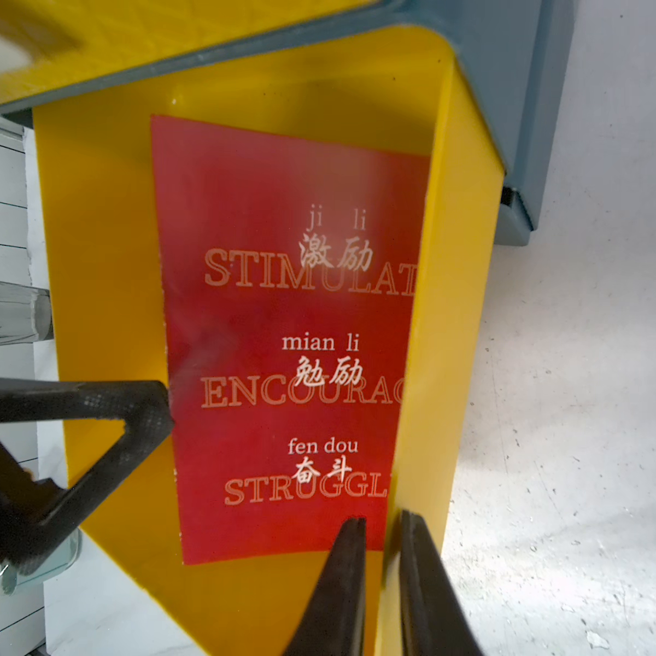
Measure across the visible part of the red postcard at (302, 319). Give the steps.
True size: about 13.7 cm
Edges: (289, 137), (319, 550)
Size in the image = sqrt((319 - 289)^2 + (550 - 137)^2) = 414 px
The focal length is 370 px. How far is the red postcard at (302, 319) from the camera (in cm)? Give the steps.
Depth = focal length * true size / size in the image = 370 * 13.7 / 414 = 12.2 cm
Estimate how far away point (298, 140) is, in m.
0.11
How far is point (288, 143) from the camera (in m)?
0.11
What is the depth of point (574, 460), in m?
0.18
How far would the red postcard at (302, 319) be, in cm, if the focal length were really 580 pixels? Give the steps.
Depth = focal length * true size / size in the image = 580 * 13.7 / 414 = 19.2 cm
